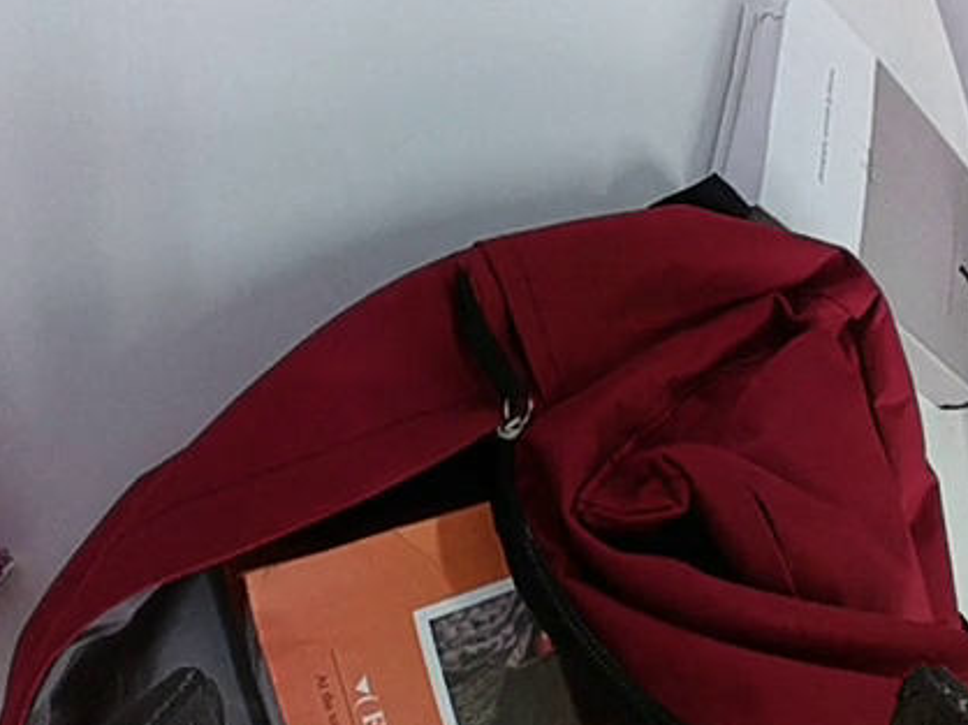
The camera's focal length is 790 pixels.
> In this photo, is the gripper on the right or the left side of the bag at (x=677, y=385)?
left
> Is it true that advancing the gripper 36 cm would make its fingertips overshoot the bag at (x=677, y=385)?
Yes
